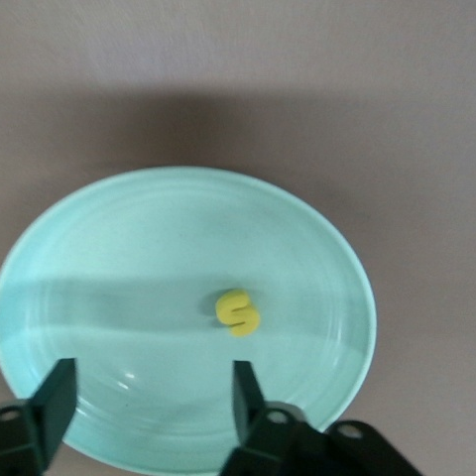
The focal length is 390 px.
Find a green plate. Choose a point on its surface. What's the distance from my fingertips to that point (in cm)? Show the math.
Where the fingertips would meet: pixel (157, 379), depth ≈ 16.4 cm
Green plate: pixel (162, 239), depth ≈ 19.7 cm
Forward = object depth - fingertip depth = 19.7 - 16.4 = 3.3 cm
Right of the fingertips ≈ 0.0 cm
Down from the fingertips ≈ -6.0 cm
Straight-line distance = √(forward² + right² + down²) = √(3.3² + 0.0² + (-6.0)²) = 6.8 cm
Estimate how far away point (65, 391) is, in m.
0.139
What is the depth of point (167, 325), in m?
0.219
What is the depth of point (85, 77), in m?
0.173
